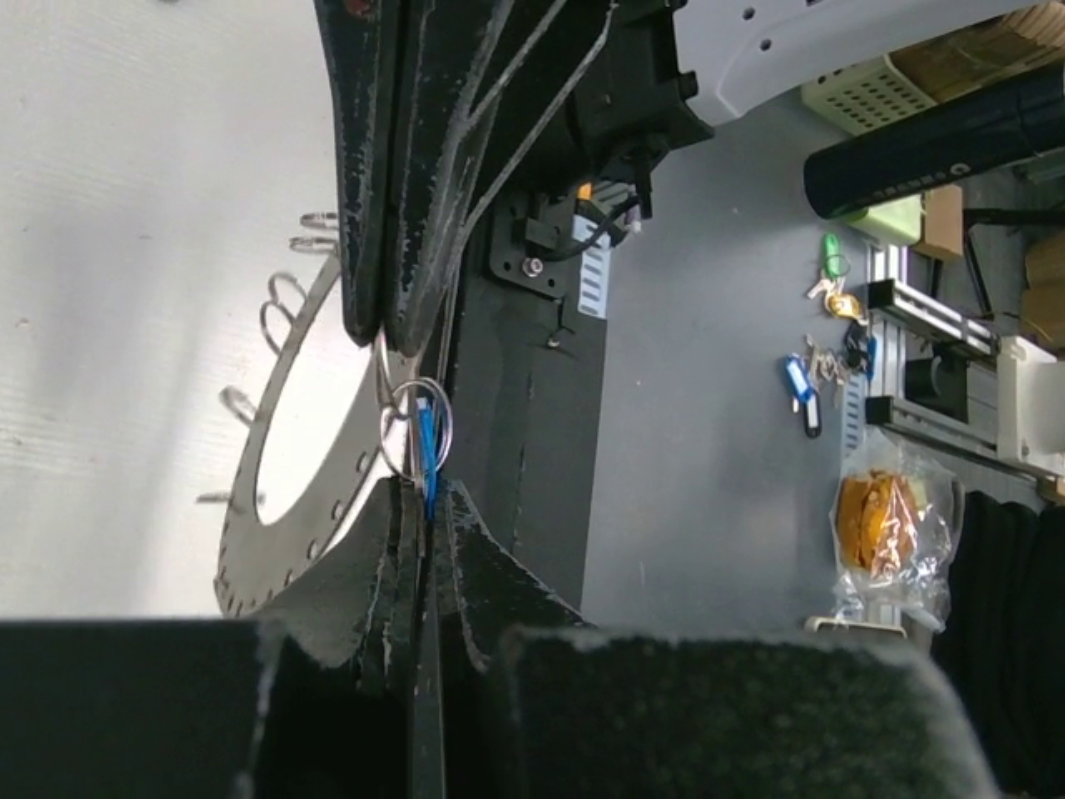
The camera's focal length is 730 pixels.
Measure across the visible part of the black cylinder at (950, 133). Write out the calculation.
Physical span ~ 6.7 cm
Endpoints: (940, 105), (966, 177)
Span in pixels = sqrt((966 - 940)**2 + (177 - 105)**2) = 77 px
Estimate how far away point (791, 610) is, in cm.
64.8
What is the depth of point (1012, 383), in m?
0.860
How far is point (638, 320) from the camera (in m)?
0.571
